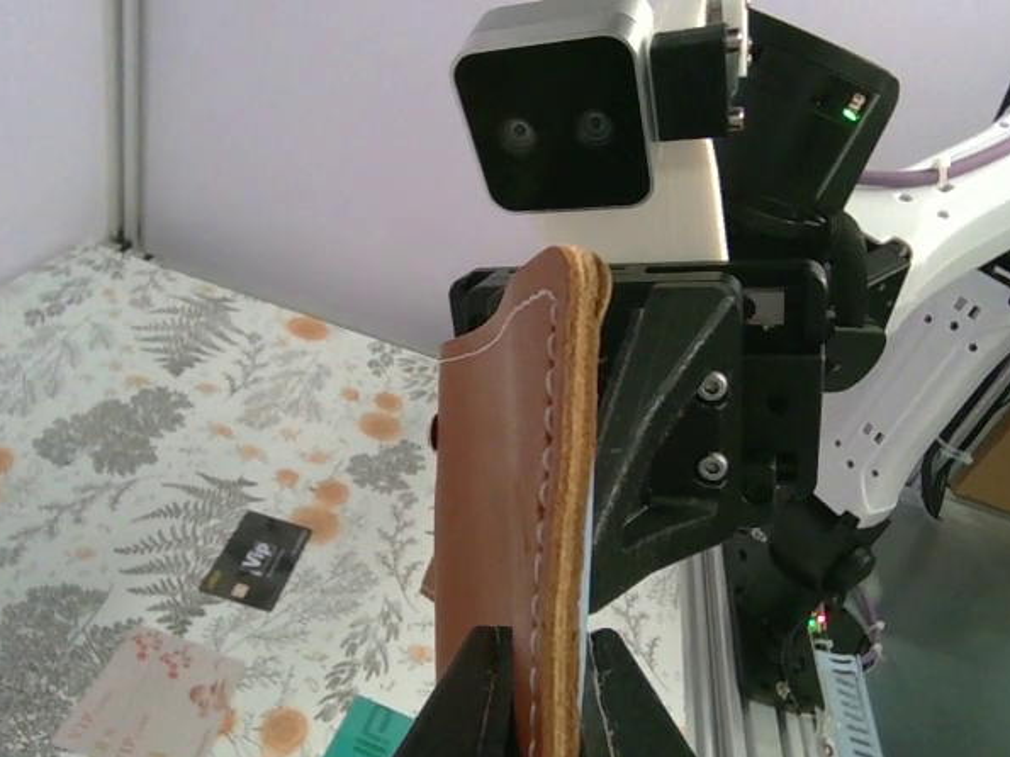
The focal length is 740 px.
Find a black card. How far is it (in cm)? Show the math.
Position in the image: (246, 577)
Edges: (226, 545), (290, 577)
Apparent span = √((290 − 226)² + (577 − 545)²) = 72 px
Actual span ≈ 5.4 cm
Depth = focal length × actual span / apparent span = 740 × 5.4 / 72 = 55.5 cm
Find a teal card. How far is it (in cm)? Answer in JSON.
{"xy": [372, 730], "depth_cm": 46.8}
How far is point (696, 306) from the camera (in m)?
0.16
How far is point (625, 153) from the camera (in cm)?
16.6
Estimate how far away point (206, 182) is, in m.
0.83
